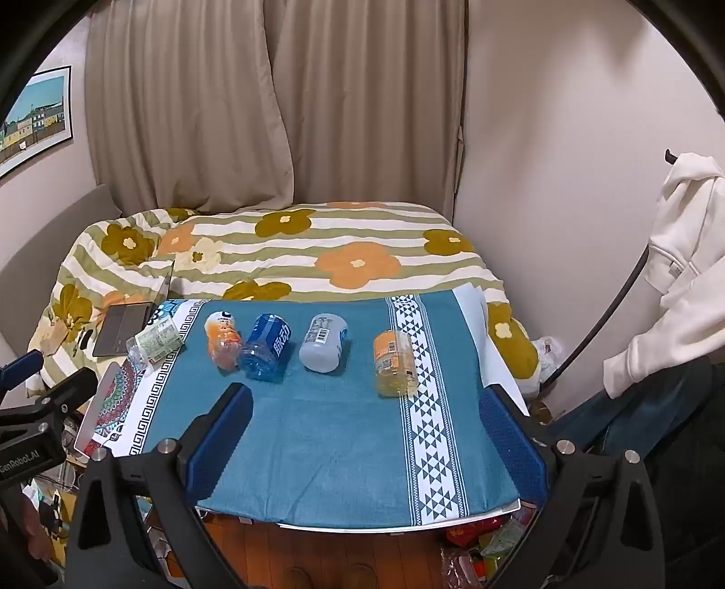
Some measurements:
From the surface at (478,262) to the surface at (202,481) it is 1.005 metres.
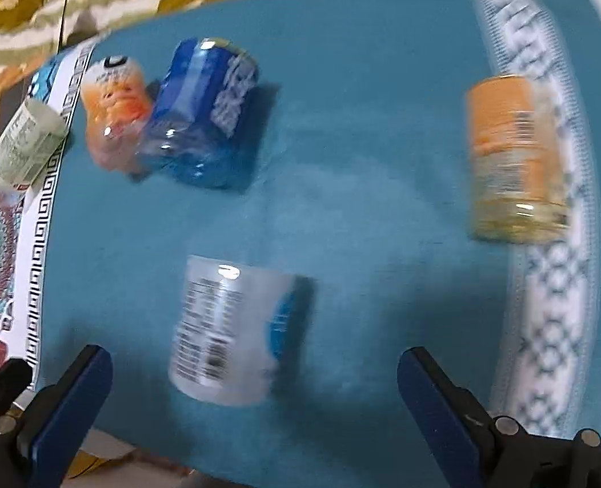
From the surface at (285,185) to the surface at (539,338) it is 0.194 metres.
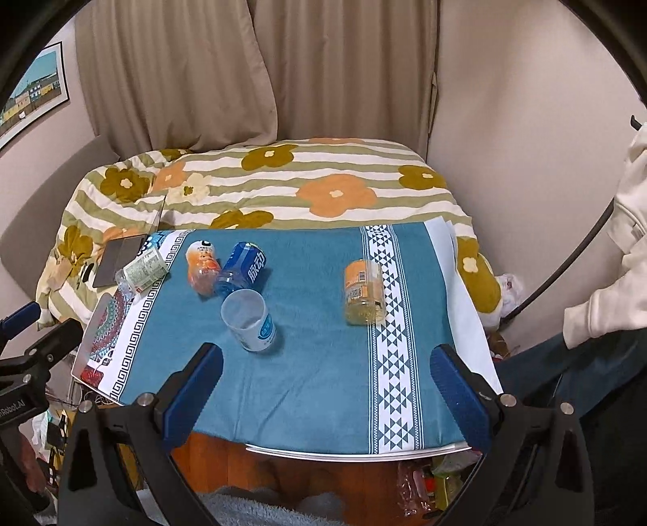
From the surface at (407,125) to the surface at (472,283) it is 1.236 metres.
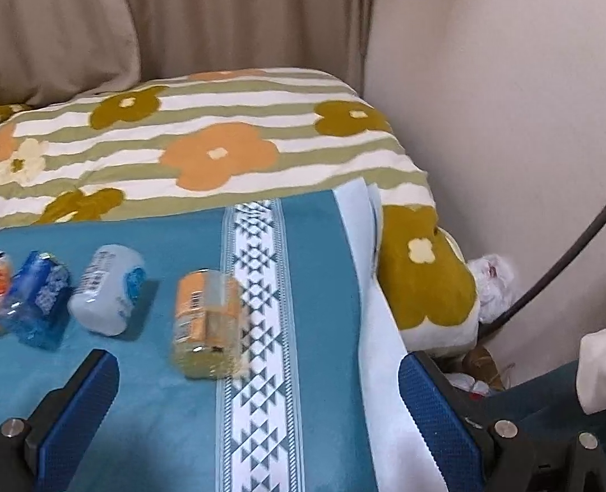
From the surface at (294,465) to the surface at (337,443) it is 0.040 metres.
